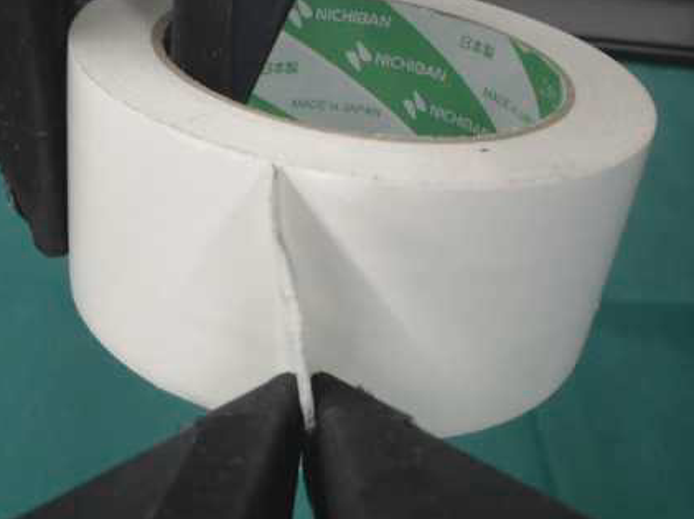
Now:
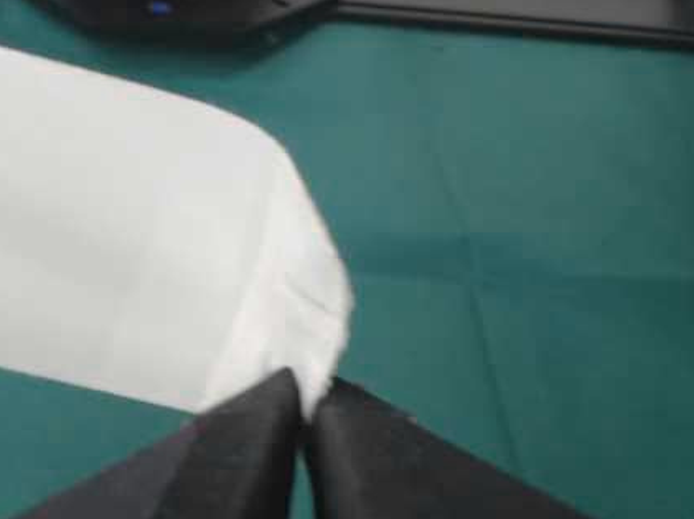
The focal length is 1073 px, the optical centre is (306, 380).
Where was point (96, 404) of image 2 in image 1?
hidden
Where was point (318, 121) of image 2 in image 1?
hidden
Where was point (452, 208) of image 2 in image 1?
hidden
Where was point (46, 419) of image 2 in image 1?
hidden
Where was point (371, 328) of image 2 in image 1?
hidden
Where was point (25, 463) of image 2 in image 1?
out of view
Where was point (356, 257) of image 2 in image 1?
hidden
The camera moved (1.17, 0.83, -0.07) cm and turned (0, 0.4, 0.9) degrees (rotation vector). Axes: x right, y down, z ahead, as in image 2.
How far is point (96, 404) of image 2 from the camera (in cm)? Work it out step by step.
Match in image 1: hidden, so can't triangulate
Depth by eye ~ 37.5 cm
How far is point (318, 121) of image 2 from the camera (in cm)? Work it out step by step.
Match in image 1: hidden, so can't triangulate
Depth by eye ~ 51.6 cm
